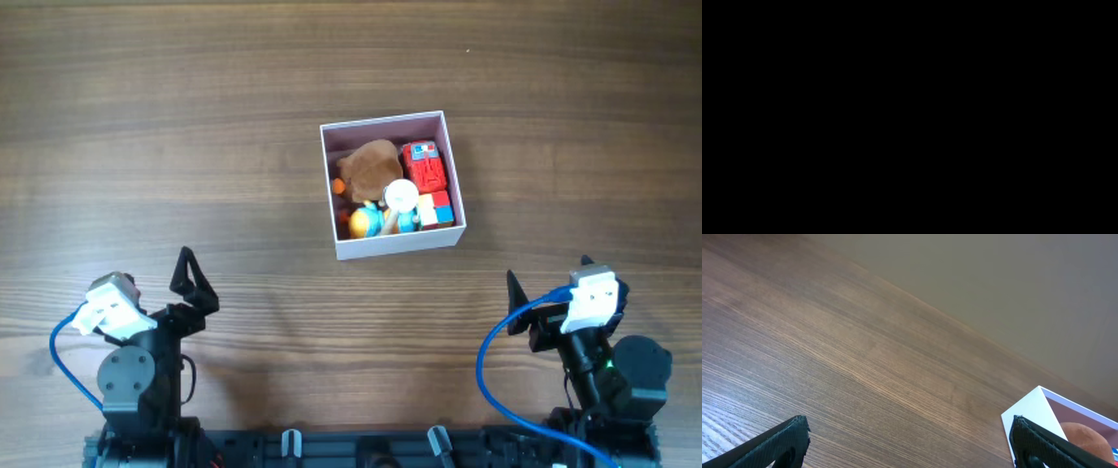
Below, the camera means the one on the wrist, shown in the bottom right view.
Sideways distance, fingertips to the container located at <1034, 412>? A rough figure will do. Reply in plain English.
Roughly 7 inches right.

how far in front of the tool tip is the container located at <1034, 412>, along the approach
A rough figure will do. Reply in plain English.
7 inches ahead.

